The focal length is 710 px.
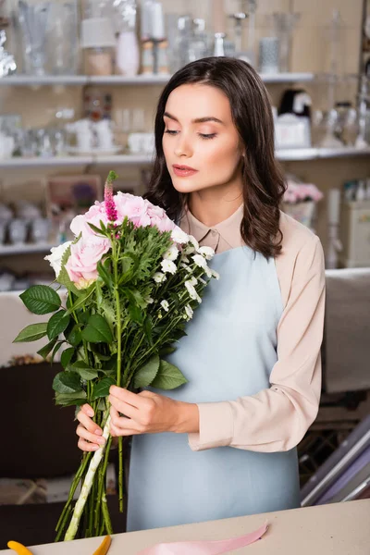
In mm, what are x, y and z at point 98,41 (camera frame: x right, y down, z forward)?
(-449, -1228, 3670)

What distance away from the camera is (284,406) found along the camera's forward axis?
3.67ft

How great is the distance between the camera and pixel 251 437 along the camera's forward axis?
3.64 ft

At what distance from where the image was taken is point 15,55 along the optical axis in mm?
3695

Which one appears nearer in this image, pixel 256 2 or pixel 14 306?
pixel 14 306

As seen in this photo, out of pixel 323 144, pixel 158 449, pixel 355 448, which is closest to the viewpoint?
pixel 158 449

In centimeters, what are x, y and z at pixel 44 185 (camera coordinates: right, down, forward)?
(-80, -52, 402)

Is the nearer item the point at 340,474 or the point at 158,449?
the point at 158,449

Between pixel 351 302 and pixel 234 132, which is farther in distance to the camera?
pixel 351 302

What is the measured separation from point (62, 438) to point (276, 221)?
99cm

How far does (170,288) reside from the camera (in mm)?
1039

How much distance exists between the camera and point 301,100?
402 cm

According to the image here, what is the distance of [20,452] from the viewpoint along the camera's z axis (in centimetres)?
188

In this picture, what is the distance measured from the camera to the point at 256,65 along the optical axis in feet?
13.6

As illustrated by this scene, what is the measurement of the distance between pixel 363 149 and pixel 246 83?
3.14 meters

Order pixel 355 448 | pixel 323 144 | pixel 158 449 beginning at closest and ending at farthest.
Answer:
pixel 158 449 → pixel 355 448 → pixel 323 144

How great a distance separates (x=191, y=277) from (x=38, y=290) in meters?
0.22

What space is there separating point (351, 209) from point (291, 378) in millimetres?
3262

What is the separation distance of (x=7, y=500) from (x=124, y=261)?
4.49 ft

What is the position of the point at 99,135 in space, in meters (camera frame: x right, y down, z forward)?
(-0.46, -0.77, 3.84)

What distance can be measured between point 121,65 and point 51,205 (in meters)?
0.86

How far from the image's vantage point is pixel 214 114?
114 cm

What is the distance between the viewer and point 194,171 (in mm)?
1157
